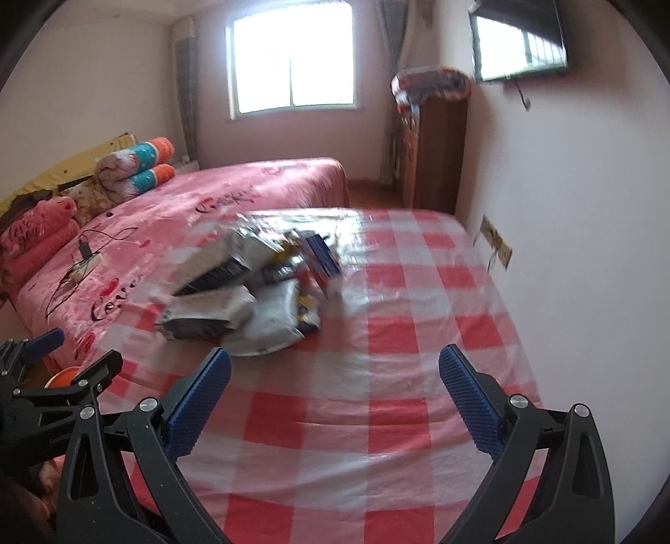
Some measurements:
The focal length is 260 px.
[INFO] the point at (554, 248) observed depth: 0.58 m
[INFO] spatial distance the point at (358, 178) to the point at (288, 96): 1.23 m
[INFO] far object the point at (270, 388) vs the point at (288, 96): The point at (288, 96)
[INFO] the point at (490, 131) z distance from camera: 0.93 m
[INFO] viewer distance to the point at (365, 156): 2.46 m
